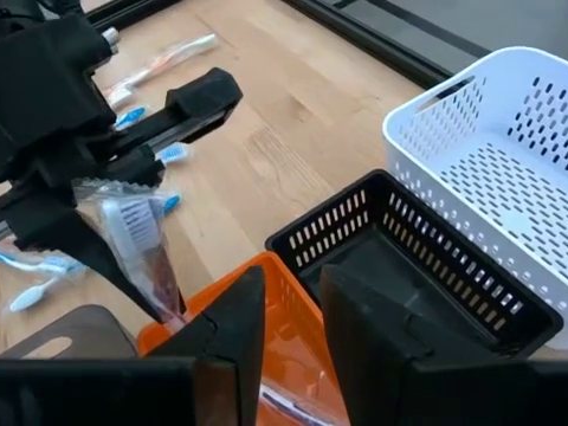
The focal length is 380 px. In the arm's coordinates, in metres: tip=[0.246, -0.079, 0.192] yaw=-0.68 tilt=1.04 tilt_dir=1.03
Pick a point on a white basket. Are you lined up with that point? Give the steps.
White basket: pixel (508, 152)
Going straight down, the gripper lands at: (333, 411)
Error right in the picture ≈ 0.181 m
Error up in the picture ≈ 0.201 m
Picture right, in the arm's axes = (cos(yaw), sin(yaw)) = (cos(-0.68), sin(-0.68)) = (0.778, -0.629)
Picture up, in the arm's axes = (-sin(yaw), cos(yaw)) = (0.629, 0.778)
Move = error right × picture right + error up × picture up = 0.181 × (0.778, -0.629) + 0.201 × (0.629, 0.778) = (0.267, 0.043) m
Goal = tip + move = (0.246, -0.079) + (0.267, 0.043) = (0.513, -0.036) m
Length of the move = √(0.267² + 0.043²) = 0.270 m
Lined up (within 0.02 m)? 0.270 ≥ 0.02, so no
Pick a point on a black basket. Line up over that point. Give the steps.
Black basket: pixel (374, 232)
Going straight down, the gripper lands at: (333, 411)
Error right in the picture ≈ 0.051 m
Error up in the picture ≈ 0.134 m
Picture right, in the arm's axes = (cos(yaw), sin(yaw)) = (cos(-0.68), sin(-0.68)) = (0.778, -0.629)
Picture up, in the arm's axes = (-sin(yaw), cos(yaw)) = (0.629, 0.778)
Move = error right × picture right + error up × picture up = 0.051 × (0.778, -0.629) + 0.134 × (0.629, 0.778) = (0.124, 0.072) m
Goal = tip + move = (0.246, -0.079) + (0.124, 0.072) = (0.370, -0.007) m
Length of the move = √(0.124² + 0.072²) = 0.143 m
Lined up before the move (within 0.02 m)? 0.143 ≥ 0.02, so no
